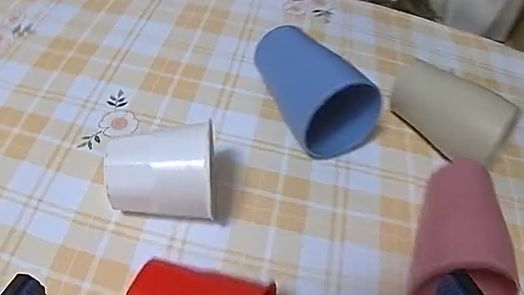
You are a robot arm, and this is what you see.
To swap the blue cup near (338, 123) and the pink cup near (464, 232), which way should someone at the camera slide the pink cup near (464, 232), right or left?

Left

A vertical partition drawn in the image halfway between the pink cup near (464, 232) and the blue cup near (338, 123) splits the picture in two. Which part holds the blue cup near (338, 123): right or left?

Left

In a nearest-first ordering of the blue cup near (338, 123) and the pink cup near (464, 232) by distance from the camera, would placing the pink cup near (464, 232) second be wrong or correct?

Wrong

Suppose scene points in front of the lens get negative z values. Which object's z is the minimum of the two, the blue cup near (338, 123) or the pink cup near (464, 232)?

The blue cup

